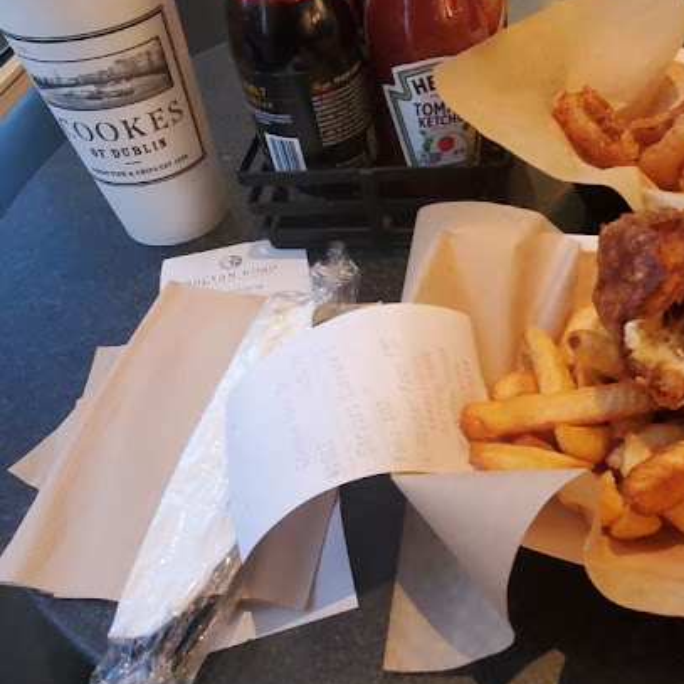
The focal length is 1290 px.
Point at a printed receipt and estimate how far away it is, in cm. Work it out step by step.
Position in the image: (348, 409)
Edge pixels: (231, 479), (473, 338)
Apparent size = sqrt((473 - 231)^2 + (479 - 338)^2) = 280 px
Actual size ≈ 11.1 cm
Depth = focal length * actual size / apparent size = 1290 * 11.1 / 280 = 51.1 cm
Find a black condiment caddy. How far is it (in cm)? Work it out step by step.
Position in the image: (362, 197)
Edge pixels: (251, 207), (506, 184)
Apparent size = sqrt((506 - 251)^2 + (207 - 184)^2) = 256 px
Actual size ≈ 13.4 cm
Depth = focal length * actual size / apparent size = 1290 * 13.4 / 256 = 67.5 cm
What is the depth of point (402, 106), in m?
0.648
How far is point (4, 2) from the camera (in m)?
0.569
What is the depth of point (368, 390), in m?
0.510
